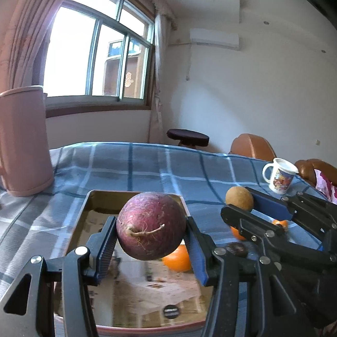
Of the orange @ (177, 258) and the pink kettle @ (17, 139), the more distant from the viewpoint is the pink kettle.
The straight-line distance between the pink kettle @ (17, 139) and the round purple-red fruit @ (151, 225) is 0.31 metres.
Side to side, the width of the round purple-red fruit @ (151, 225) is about 0.05 metres.
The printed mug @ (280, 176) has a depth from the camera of 0.38 metres.
